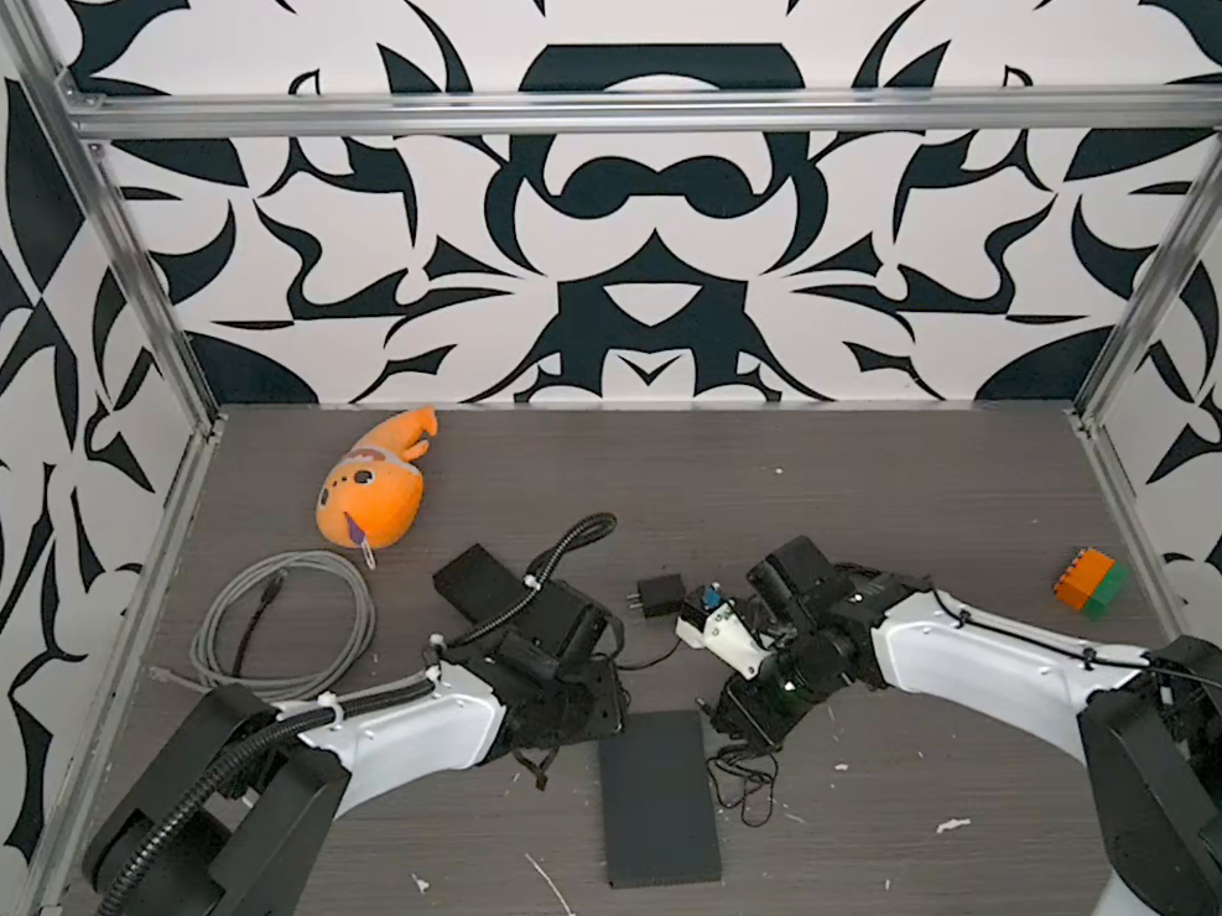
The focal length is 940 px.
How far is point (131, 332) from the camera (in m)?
1.137
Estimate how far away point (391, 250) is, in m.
1.109
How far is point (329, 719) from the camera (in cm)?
51.8
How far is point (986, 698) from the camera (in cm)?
59.3
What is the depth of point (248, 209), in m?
1.059
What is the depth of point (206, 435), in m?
1.261
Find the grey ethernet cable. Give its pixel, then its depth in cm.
(289, 625), 102.7 cm
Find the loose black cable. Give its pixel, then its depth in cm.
(276, 578), 105.2 cm
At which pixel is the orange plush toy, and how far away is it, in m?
(370, 503), 1.035 m
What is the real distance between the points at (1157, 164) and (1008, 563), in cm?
46.7
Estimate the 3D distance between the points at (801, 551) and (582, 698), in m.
0.227
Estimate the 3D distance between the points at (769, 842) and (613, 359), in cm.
63.5
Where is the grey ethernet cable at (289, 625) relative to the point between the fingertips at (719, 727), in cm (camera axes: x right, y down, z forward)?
-45.8, -8.4, 11.4
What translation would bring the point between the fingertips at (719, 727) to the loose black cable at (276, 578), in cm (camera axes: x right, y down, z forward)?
-48.1, -13.3, 14.0
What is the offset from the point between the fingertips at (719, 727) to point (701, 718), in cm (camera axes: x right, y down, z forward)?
-1.7, -0.6, 0.9
